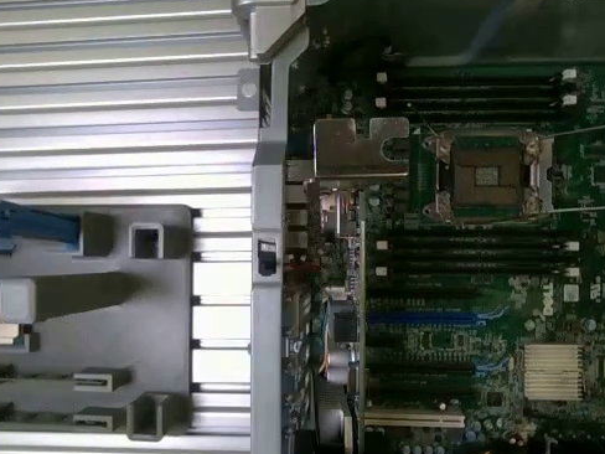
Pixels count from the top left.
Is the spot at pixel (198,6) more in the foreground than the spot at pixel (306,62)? no
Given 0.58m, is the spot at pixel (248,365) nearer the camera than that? yes
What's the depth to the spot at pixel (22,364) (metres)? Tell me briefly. Looks like 0.440m.
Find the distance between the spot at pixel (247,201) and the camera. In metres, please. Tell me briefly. 0.442m.
